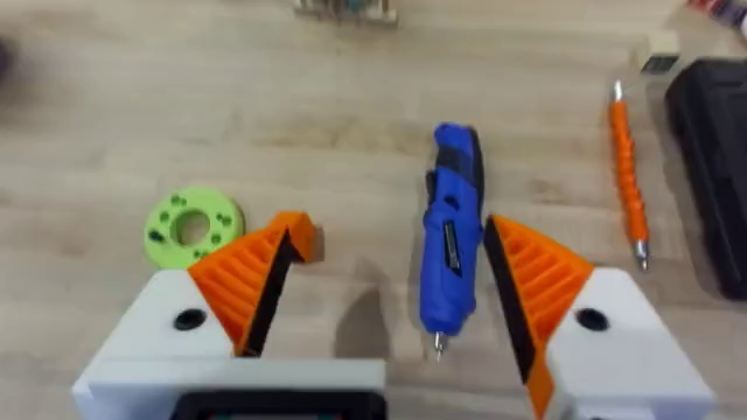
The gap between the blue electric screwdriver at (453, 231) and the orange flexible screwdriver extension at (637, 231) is 14 cm.
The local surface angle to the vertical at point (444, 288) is 83 deg.
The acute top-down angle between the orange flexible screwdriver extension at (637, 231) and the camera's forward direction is 10 deg.
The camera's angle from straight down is 22 deg.
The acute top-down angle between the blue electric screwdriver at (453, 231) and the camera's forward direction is 11 deg.
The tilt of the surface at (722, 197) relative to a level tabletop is 90 deg.
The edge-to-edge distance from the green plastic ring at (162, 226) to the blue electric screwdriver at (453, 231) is 17 cm.
